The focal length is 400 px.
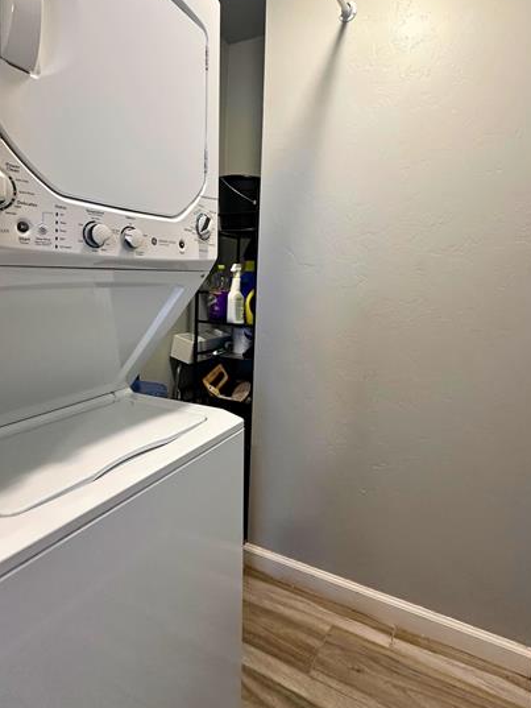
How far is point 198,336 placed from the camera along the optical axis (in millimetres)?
2304

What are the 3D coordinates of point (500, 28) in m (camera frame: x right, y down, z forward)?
(0.86, -1.20, 1.25)

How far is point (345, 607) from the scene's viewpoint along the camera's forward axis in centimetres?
196

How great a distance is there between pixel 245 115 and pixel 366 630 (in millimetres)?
2771

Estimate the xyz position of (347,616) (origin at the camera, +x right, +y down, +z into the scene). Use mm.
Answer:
(369, 1116, 1914)

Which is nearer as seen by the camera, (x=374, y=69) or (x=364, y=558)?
(x=374, y=69)

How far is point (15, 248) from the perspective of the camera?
0.73 metres

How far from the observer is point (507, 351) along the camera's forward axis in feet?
4.77

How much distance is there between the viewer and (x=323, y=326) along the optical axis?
5.98 ft

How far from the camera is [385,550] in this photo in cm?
184

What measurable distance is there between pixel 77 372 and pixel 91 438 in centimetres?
21

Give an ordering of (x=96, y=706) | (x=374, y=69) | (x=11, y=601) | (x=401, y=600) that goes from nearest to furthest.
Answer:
(x=11, y=601)
(x=96, y=706)
(x=374, y=69)
(x=401, y=600)

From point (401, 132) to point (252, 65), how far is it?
138cm

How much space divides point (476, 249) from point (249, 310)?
3.66ft

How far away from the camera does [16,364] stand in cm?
99

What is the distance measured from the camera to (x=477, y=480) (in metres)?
1.59

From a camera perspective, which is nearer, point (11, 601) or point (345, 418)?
point (11, 601)

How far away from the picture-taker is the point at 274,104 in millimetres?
1771

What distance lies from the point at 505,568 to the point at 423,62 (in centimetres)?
200

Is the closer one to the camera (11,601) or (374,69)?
(11,601)

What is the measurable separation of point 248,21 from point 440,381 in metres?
2.32

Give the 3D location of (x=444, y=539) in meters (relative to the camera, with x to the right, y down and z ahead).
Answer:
(0.73, 0.73, 1.70)

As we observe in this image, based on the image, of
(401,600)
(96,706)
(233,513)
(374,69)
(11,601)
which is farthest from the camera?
(401,600)
